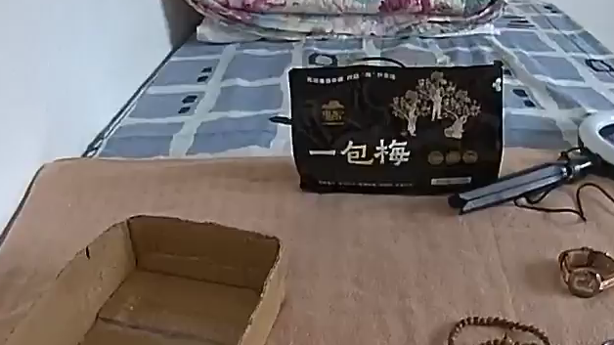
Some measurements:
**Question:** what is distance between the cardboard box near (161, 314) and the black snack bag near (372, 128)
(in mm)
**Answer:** Roughly 308 millimetres.

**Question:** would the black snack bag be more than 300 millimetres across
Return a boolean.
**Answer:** False

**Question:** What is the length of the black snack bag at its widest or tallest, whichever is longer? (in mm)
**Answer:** 236 millimetres end to end.

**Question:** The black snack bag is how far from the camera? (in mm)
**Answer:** Maybe 666 millimetres.

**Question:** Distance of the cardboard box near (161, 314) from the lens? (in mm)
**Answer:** Roughly 524 millimetres.

